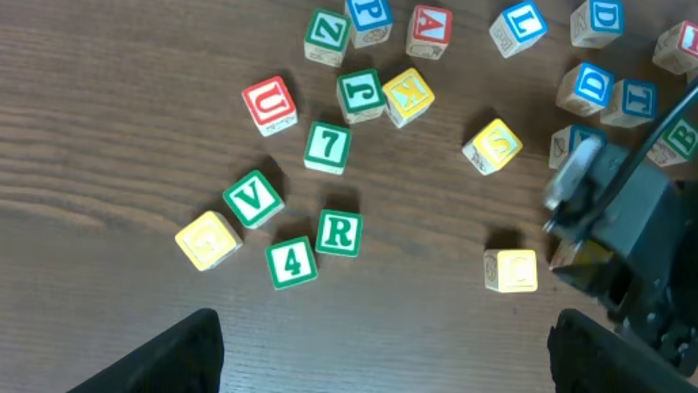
Moving the yellow cube located at x=209, y=241 the greatest distance sideways to touch a side border, which border, right or left, would it touch?
(A) right
(B) left
Answer:
A
Would panning the wrist camera slightly left bring the yellow cube located at x=209, y=241 nearer the image centre?
(A) no
(B) yes
Answer:
B
If this photo were turned upside down, which would then appear lower in it: the yellow cube located at x=209, y=241 or the yellow block located at x=409, y=94?
(A) the yellow block
(B) the yellow cube
Answer:
A
